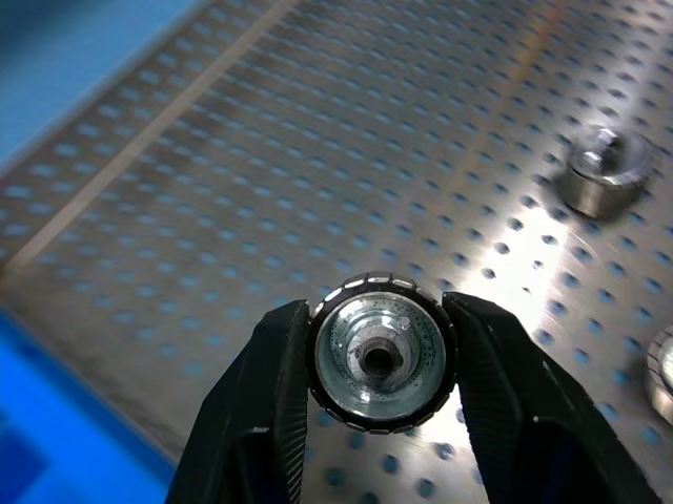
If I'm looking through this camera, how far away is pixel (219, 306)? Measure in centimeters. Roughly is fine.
About 22 centimeters.

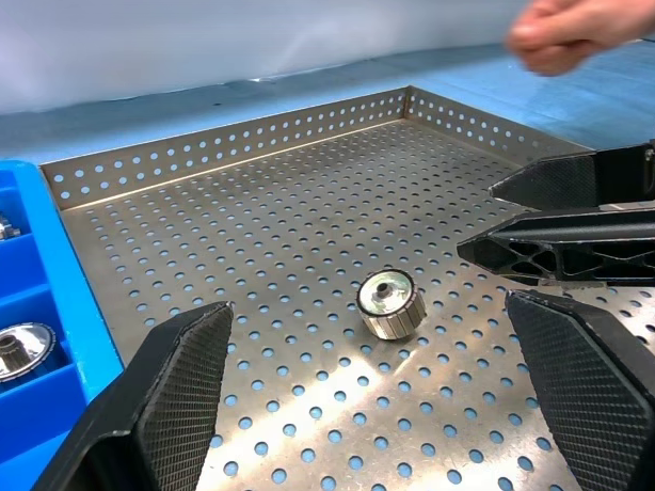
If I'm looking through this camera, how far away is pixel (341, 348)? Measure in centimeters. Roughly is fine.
About 25 centimeters.

